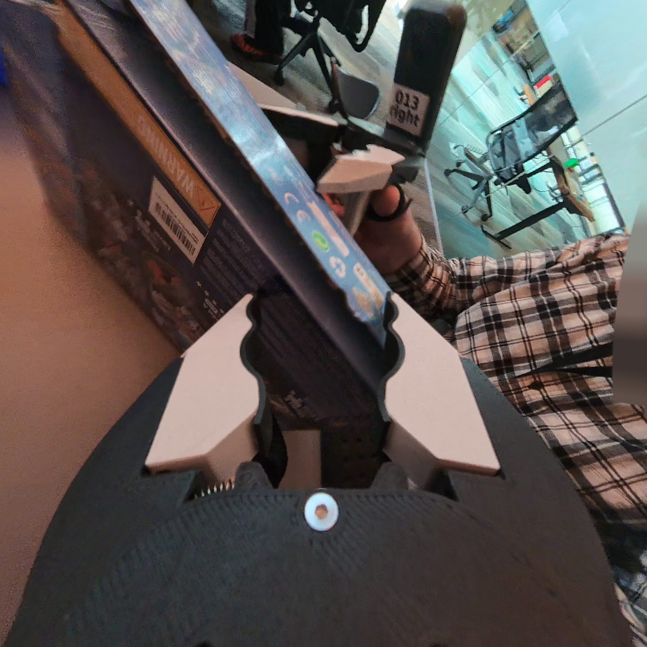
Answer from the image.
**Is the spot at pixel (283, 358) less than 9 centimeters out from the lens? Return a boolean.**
False

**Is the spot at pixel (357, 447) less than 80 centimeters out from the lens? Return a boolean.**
True

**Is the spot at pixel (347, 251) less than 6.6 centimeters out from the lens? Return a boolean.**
False

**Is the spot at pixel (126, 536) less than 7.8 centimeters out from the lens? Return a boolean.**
True

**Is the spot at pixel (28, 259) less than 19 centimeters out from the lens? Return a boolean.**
False

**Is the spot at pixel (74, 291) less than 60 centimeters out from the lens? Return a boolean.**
True

